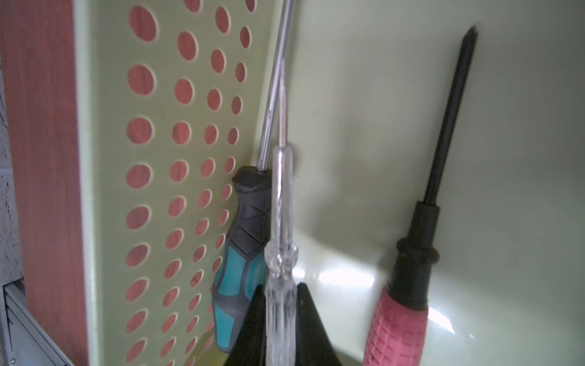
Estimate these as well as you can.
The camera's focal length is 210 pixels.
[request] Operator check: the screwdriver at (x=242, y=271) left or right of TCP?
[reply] Left.
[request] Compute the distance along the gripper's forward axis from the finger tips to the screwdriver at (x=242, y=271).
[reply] 0.6 in.
